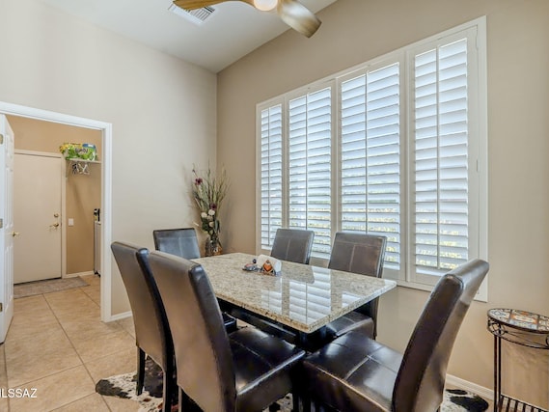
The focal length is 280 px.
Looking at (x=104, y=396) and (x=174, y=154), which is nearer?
(x=104, y=396)

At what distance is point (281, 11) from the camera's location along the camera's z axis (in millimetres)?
1831

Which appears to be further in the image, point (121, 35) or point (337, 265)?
point (121, 35)

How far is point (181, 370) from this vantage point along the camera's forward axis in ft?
4.37

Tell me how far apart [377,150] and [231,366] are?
2.04 meters

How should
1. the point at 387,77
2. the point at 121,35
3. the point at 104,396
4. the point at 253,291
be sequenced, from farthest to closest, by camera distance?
the point at 121,35, the point at 387,77, the point at 104,396, the point at 253,291

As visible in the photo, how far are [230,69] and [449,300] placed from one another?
4039mm

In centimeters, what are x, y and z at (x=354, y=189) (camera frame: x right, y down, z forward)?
(74, -15, 260)

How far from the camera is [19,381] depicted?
199 centimetres

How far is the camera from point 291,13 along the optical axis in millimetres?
1889

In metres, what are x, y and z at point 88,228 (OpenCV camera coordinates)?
(-3.60, 0.43, 5.15)

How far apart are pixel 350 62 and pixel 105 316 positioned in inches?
149

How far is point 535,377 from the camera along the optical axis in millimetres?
1794

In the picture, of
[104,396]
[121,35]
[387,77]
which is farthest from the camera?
[121,35]

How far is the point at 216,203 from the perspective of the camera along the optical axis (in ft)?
13.1

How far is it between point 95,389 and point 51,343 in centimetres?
106

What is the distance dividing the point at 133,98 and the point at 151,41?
2.49ft

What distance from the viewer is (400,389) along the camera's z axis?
1071 mm

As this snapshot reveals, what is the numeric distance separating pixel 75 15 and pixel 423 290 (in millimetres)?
4329

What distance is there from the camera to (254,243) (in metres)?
3.65

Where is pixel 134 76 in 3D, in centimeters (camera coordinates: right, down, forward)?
(-175, -161, 335)

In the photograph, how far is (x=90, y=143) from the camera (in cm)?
502

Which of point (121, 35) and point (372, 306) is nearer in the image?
point (372, 306)
